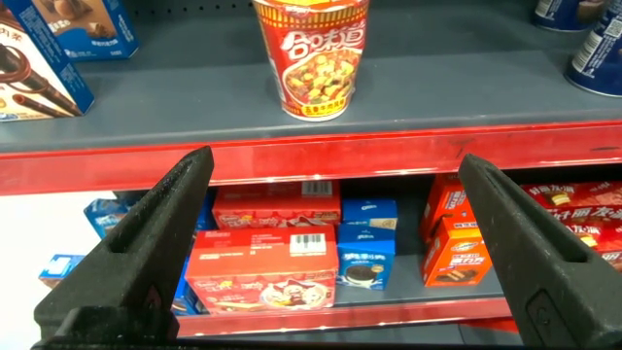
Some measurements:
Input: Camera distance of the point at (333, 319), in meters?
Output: 0.590 m.
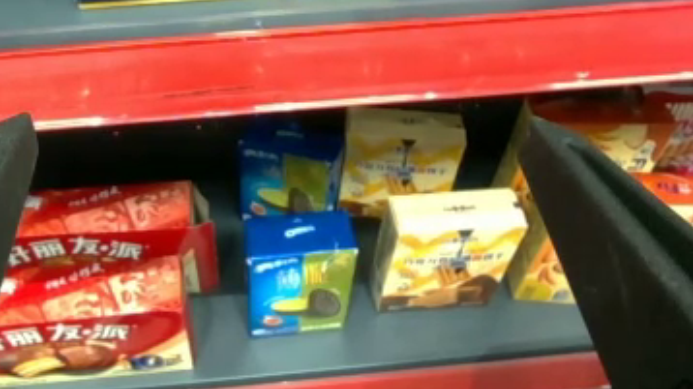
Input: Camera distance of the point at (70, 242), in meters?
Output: 0.492 m.
